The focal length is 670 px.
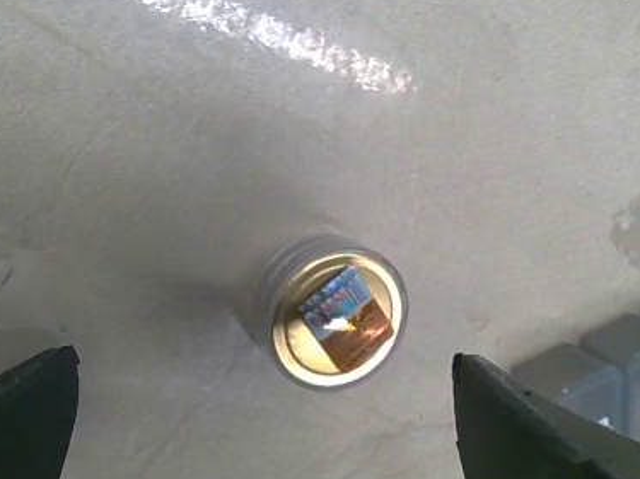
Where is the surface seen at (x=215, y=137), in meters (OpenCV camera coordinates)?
(-0.025, -0.024, 0.157)

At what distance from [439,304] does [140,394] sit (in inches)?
3.51

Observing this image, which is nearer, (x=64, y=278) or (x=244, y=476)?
(x=64, y=278)

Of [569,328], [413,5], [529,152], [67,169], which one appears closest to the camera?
[67,169]

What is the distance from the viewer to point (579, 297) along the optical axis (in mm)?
221

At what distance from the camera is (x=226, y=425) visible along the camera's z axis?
179mm

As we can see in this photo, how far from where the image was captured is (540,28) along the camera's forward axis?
187 mm

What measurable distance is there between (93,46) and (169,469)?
0.109 metres

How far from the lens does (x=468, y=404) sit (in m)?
0.133

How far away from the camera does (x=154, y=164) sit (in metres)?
0.153

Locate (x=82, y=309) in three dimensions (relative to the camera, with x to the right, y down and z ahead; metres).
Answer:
(-0.056, 0.017, 0.155)

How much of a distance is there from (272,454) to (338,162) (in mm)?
84

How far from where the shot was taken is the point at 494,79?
185 mm

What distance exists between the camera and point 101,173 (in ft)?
0.487

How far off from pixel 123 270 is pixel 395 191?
0.243 feet

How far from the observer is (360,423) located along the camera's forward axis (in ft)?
0.649

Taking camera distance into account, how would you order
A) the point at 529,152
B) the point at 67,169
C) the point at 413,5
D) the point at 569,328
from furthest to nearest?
the point at 569,328
the point at 529,152
the point at 413,5
the point at 67,169

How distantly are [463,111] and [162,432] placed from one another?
4.64 inches

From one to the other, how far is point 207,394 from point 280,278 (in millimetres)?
38

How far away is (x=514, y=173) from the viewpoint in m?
0.197

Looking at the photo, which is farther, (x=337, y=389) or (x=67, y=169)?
(x=337, y=389)

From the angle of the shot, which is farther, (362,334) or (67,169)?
(362,334)

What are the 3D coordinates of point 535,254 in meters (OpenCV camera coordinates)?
(0.067, 0.005, 0.208)
